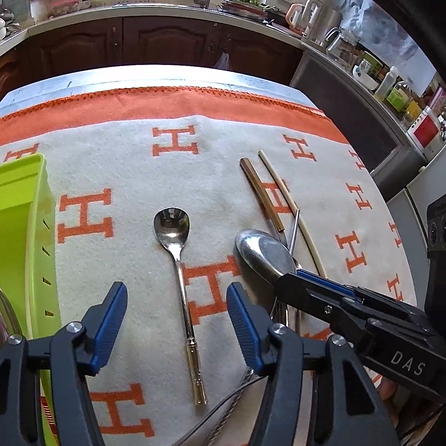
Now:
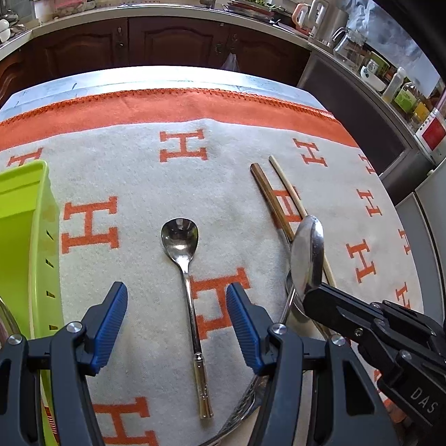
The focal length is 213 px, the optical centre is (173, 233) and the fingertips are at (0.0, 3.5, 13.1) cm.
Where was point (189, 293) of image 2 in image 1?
[182, 280]
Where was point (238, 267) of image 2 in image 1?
[228, 255]
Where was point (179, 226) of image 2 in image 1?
[171, 214]
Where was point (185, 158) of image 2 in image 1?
[176, 153]
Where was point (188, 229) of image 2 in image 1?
[180, 217]
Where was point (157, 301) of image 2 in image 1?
[150, 287]
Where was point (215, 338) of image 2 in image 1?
[207, 324]
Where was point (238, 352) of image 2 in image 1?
[230, 337]
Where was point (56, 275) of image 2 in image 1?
[52, 264]
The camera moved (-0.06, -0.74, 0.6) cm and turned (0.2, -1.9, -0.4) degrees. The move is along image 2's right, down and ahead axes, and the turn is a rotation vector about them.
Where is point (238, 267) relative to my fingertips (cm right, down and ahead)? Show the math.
Same point in image 1: (228, 255)
Lens distortion: small
With the camera's turn undone = (228, 255) rotated by (-0.2, 1.9, 0.4) degrees = (235, 256)
Shift in y = 256 − 267 = -11 px
Pixels from centre = 256 − 233 = 23 px
Depth = (focal length × move down − pixels from centre × move ahead) / shift = (213 × (-0.74) − 23 × 0.6) / (-11) = (-157.62 − 13.8) / (-11) = -171.42 / (-11) = 15.6 cm
Right of the camera ≈ 4.9 cm
Down from the camera ≈ 2.6 cm
From the fingertips = (right, down, depth) − fingertips = (4.9, 2.6, 15.6) − (0.0, 3.5, 13.1) = (4.9, -0.9, 2.5) cm
Between the fingers? no
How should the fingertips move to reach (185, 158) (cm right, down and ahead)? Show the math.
Same point in image 1: (176, 153)
Lens distortion: small
With the camera's turn undone = (176, 153) rotated by (-0.2, 1.9, 0.4) degrees = (184, 154)
Shift in y = 154 − 158 = -4 px, too small to triangulate
Estimated depth ≈ 18.9 cm
Right of the camera ≈ 1.1 cm
Down from the camera ≈ -7.0 cm
From the fingertips = (right, down, depth) − fingertips = (1.1, -7.0, 18.9) − (0.0, 3.5, 13.1) = (1.1, -10.5, 5.8) cm
Between the fingers? no
